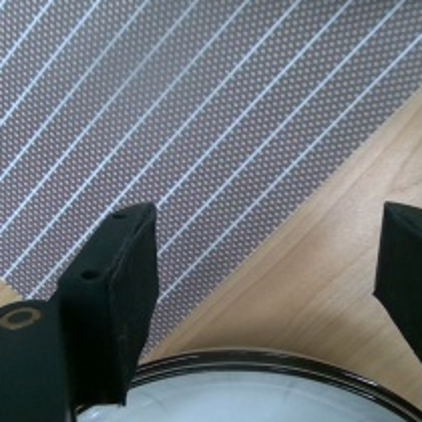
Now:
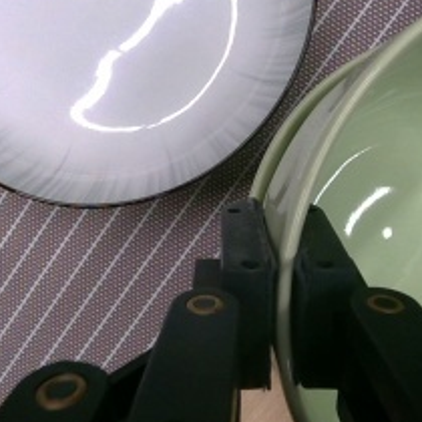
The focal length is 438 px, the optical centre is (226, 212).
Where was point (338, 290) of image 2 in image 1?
on the gripper
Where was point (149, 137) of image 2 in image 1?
out of view
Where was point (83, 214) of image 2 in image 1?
out of view
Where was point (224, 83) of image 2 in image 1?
out of view
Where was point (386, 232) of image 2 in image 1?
out of view
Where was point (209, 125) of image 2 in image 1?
out of view
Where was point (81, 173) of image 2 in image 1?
out of view
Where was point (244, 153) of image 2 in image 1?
out of view
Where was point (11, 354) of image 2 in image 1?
[93, 162]
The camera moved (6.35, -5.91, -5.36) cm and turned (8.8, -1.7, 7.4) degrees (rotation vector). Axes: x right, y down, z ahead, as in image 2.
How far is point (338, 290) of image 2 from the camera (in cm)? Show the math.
Same point in image 1: it moves with the camera, so can't triangulate
Estimated depth ≈ 7.7 cm
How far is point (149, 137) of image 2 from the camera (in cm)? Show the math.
Same point in image 1: out of view, so can't triangulate
Estimated depth ≈ 19.7 cm
